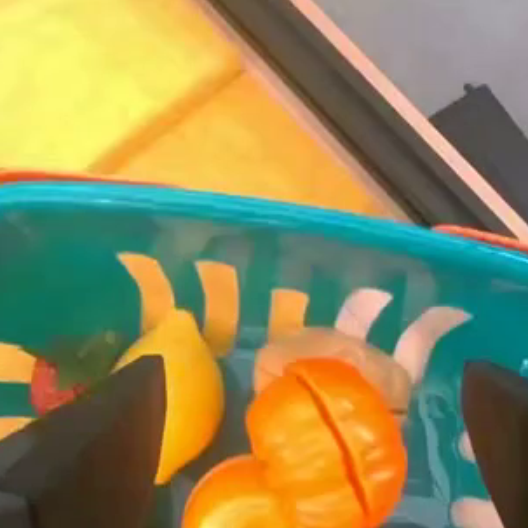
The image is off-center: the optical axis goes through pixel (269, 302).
If the camera's axes are x right, y forward, z up, what are the coordinates of the orange toy pumpkin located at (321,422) relative to the camera, in centimeters?

(1.6, 15.7, -3.5)

